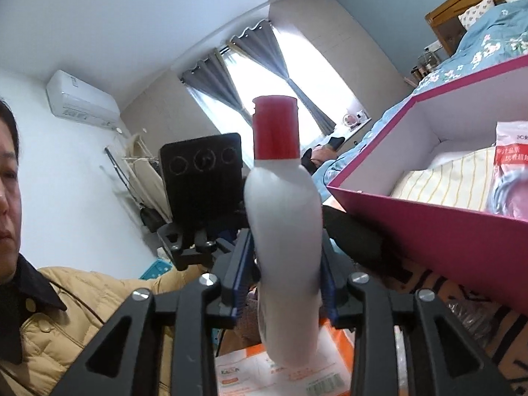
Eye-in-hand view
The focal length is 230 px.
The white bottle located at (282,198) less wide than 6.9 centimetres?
yes
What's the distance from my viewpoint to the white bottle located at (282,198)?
8.7 centimetres
